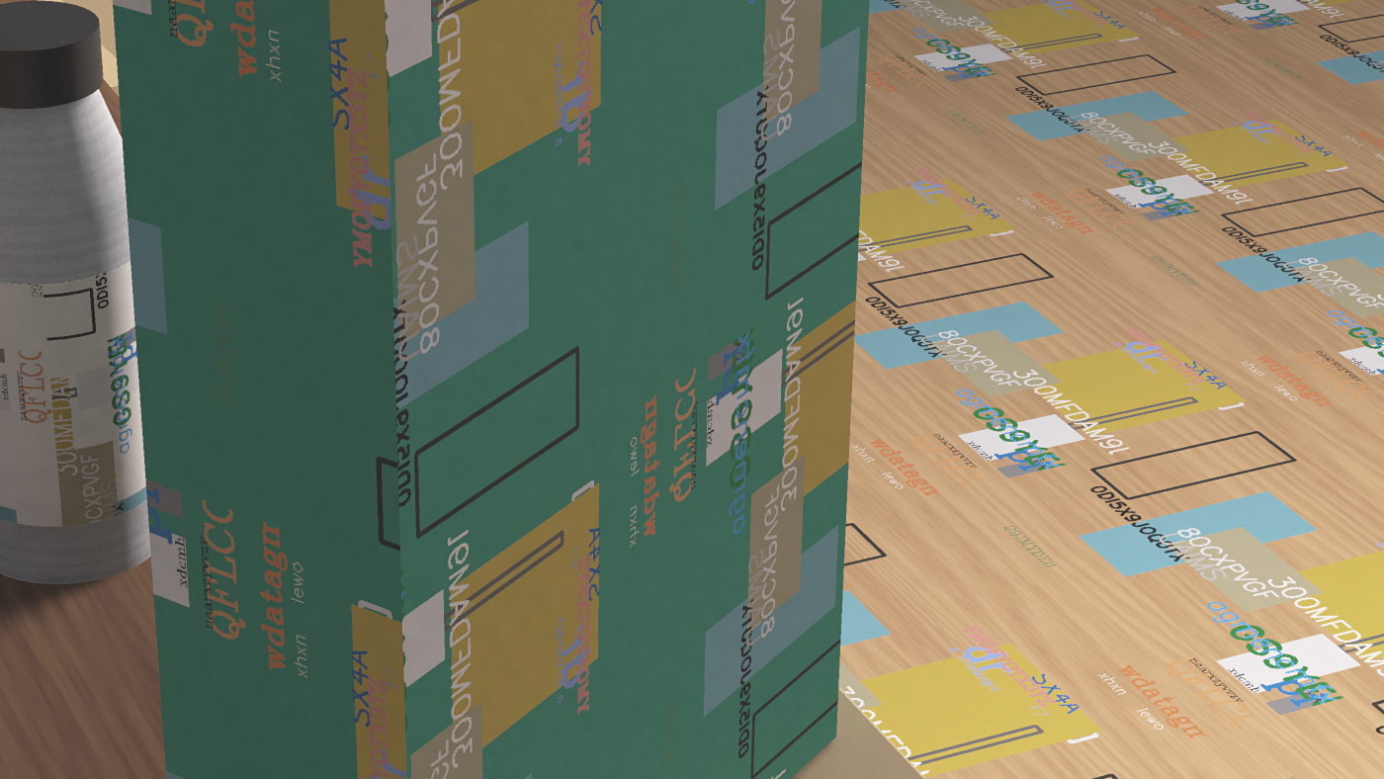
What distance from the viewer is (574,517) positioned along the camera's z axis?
55.9 centimetres

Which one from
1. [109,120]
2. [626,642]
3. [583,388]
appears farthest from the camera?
[109,120]

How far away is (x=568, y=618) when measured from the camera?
566 mm

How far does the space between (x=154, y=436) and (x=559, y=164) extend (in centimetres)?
8.2

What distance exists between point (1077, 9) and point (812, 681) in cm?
277.2

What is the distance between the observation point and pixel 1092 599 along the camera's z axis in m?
2.31

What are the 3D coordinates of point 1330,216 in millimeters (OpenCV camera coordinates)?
(575, -155, 2907)

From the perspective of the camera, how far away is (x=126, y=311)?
0.71 meters

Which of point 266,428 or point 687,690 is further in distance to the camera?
point 687,690

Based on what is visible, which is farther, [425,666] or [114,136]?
[114,136]

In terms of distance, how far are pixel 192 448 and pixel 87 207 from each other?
17.2 cm

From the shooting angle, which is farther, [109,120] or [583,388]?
[109,120]

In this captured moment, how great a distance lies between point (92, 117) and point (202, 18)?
20.6cm

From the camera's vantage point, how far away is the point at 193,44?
19.53 inches

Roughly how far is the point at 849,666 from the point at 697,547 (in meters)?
1.63

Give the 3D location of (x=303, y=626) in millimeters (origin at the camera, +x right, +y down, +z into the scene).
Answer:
(-64, 39, 534)

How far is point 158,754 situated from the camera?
0.67 meters

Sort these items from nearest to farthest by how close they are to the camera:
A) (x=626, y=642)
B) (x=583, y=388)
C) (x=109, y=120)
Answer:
(x=583, y=388)
(x=626, y=642)
(x=109, y=120)

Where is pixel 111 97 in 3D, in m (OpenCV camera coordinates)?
(-0.177, -0.089, 0.982)

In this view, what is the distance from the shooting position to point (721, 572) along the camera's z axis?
61.1 centimetres

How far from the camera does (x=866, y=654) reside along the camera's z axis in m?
2.23

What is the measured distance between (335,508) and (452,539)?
20 mm

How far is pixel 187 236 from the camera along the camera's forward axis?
513 mm
